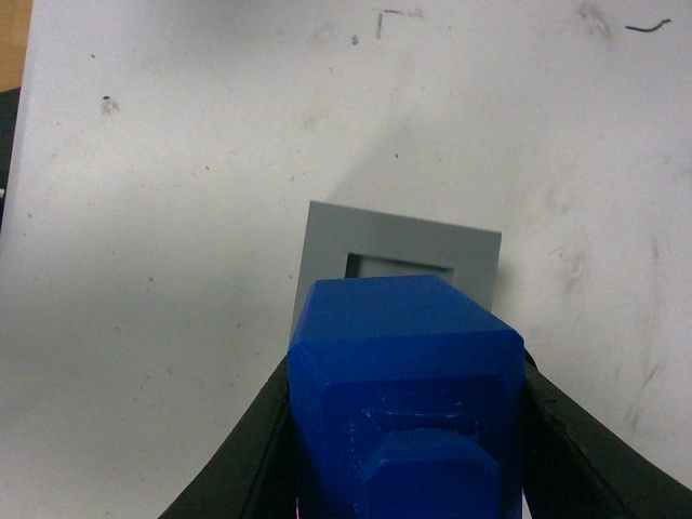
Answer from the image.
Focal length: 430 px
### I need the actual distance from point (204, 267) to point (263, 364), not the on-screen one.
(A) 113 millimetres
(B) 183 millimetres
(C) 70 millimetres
(C)

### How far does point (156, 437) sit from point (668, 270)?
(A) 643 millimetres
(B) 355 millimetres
(B)

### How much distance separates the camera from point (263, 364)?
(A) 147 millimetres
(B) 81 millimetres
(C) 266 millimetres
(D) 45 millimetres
(C)

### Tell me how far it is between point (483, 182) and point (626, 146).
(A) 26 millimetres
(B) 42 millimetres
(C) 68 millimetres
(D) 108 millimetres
(D)

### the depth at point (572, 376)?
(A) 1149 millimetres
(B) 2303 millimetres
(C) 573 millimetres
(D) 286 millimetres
(D)

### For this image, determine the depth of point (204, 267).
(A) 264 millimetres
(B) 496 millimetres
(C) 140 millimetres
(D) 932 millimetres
(A)

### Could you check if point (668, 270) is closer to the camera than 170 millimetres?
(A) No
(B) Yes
(A)

